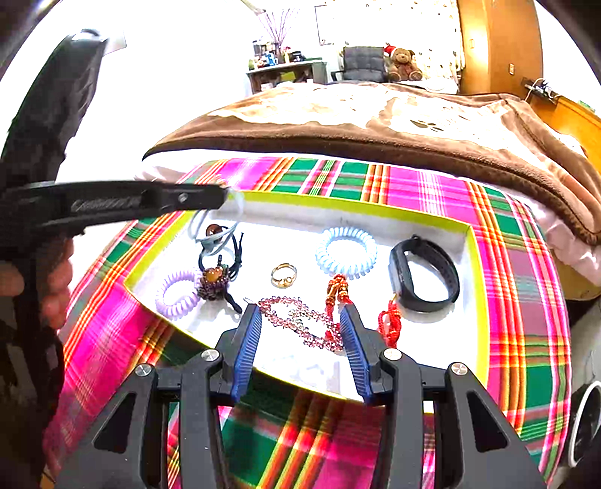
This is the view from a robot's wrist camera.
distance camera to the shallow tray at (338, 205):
203 mm
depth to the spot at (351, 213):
202 mm
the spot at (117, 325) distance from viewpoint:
171 mm
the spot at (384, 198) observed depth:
244 mm
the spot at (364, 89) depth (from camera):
1087 mm
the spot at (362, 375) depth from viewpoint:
72 mm
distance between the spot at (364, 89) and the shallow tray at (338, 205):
1329 mm
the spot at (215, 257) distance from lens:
215 mm
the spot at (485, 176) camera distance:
308 mm
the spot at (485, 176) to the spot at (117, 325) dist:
587 mm
